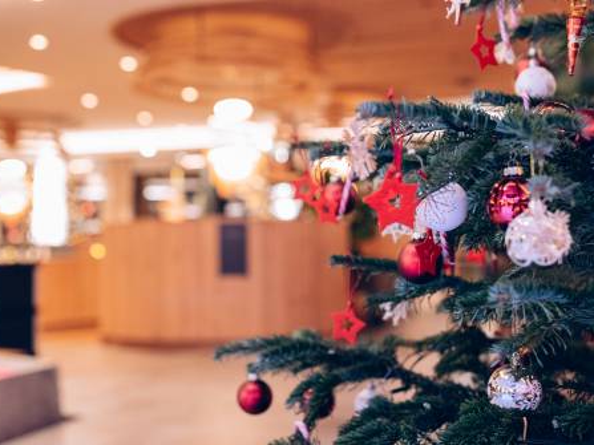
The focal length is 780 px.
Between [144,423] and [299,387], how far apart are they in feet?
8.61

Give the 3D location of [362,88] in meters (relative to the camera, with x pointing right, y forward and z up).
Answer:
(0.79, 9.49, 1.64)

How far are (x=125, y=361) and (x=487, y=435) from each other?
217 inches

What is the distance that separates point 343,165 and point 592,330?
0.60 meters

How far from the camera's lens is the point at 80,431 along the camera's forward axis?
3.82m

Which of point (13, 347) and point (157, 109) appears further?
point (157, 109)

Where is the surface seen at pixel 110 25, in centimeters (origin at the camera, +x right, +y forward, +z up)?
(-158, 666, 167)

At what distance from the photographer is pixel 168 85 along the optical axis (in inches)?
296

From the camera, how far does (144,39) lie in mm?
6963

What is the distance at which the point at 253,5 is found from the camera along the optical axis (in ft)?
21.0

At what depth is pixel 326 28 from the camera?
22.4 ft

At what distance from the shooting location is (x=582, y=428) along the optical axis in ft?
4.12

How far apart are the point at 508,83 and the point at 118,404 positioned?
3.10 metres

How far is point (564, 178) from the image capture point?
106cm

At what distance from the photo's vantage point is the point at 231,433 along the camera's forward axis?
12.1ft

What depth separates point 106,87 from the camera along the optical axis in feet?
31.1

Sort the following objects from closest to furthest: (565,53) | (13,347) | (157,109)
1. (565,53)
2. (13,347)
3. (157,109)

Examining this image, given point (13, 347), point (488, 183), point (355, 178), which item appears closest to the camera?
point (488, 183)

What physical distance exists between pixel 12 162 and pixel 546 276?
1069 cm

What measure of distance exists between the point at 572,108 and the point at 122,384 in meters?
4.46

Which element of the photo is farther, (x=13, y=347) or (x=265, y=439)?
(x=13, y=347)

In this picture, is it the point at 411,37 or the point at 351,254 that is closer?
the point at 351,254

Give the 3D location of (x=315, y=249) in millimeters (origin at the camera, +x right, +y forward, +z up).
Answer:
(180, 7518, -256)
